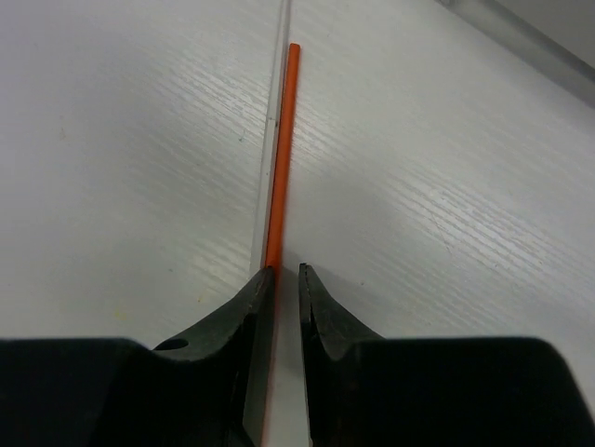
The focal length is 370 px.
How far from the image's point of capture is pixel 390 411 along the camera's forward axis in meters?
0.030

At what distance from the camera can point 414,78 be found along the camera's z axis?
14.5cm

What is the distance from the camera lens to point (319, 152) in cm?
15.1

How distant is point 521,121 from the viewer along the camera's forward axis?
144 millimetres

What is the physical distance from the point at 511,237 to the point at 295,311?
95mm

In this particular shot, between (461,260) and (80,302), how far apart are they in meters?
0.169

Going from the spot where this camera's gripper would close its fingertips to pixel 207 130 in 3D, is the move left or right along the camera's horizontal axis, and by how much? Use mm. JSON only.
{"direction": "left", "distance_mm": 33}

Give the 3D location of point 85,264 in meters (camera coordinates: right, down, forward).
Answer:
(-0.096, 0.017, 0.164)

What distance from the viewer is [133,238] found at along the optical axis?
0.161 m

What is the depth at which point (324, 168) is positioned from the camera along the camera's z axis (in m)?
0.151

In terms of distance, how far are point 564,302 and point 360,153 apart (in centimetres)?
10.6

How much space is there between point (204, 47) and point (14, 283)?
13.7 centimetres

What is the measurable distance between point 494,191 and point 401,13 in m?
0.079

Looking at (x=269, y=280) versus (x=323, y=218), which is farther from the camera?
(x=323, y=218)

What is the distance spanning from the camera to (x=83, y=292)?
0.543ft

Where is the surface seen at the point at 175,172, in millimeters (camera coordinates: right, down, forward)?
(-53, -23, 156)

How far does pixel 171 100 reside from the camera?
0.152m

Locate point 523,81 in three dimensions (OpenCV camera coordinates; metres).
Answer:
(0.088, -0.056, 0.142)

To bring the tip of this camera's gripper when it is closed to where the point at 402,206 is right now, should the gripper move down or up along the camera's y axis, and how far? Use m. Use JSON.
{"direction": "up", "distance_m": 0.027}

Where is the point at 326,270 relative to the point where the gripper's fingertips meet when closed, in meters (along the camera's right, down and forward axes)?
(0.017, 0.000, 0.007)

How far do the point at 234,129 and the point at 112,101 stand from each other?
54 mm

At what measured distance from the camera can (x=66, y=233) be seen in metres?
0.162

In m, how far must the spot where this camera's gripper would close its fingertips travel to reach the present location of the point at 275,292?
0.015
